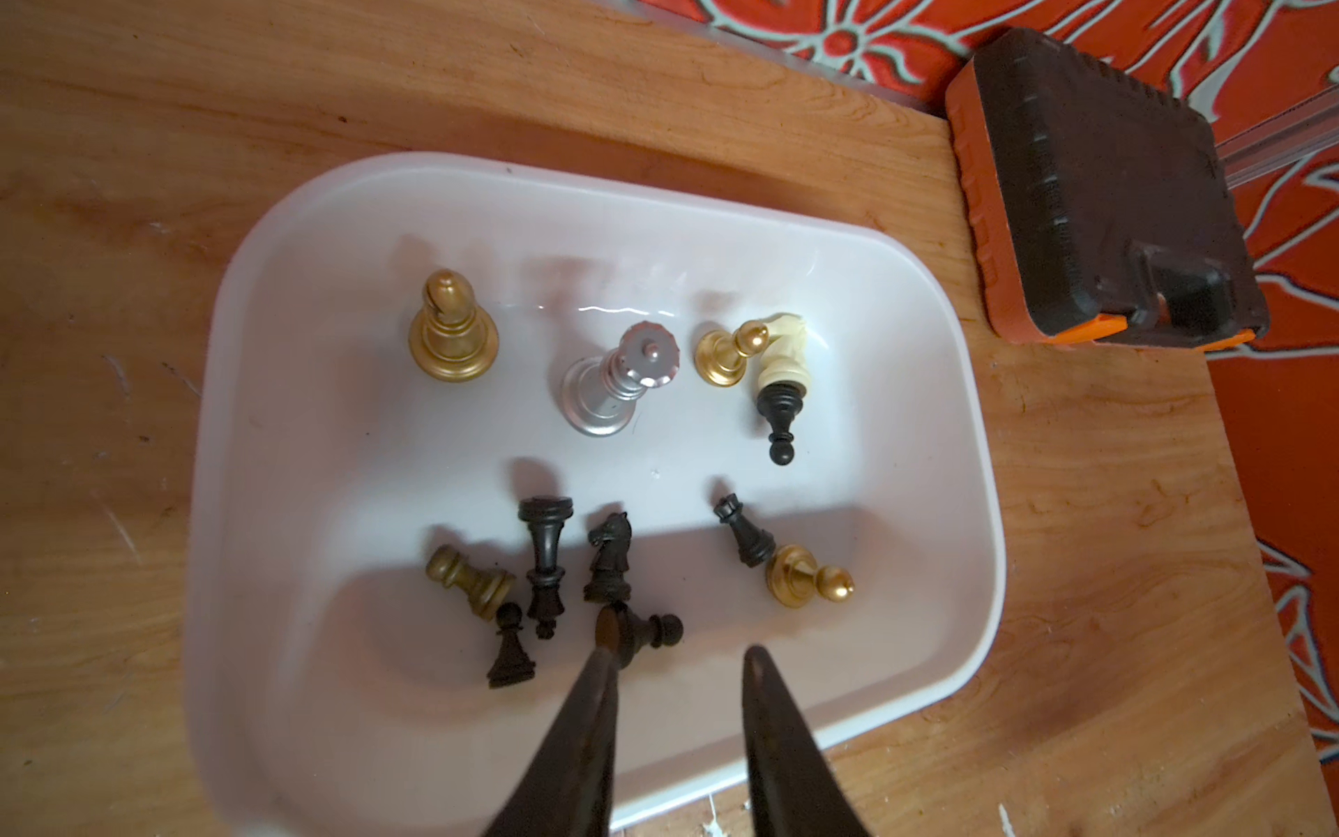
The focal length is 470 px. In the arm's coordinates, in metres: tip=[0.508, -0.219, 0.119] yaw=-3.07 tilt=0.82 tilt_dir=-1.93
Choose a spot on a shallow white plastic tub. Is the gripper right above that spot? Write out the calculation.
Shallow white plastic tub: at (360, 463)
Going straight down, the gripper lands at: (577, 609)
Gap right in the picture ≈ -0.077 m
Gap up in the picture ≈ 0.048 m
Picture right, in the arm's axes = (cos(yaw), sin(yaw)) = (cos(-3.07), sin(-3.07)) = (-0.997, -0.072)
Picture up, in the arm's axes = (-sin(yaw), cos(yaw)) = (0.072, -0.997)
Move = gap right × picture right + gap up × picture up = -0.077 × (-0.997, -0.072) + 0.048 × (0.072, -0.997) = (0.080, -0.042) m
New position = tip + move = (0.508, -0.219) + (0.080, -0.042) = (0.588, -0.261) m
Length of the move = √(0.080² + (-0.042)²) = 0.090 m
Lined up (within 0.02 m)? 0.090 ≥ 0.02, so no
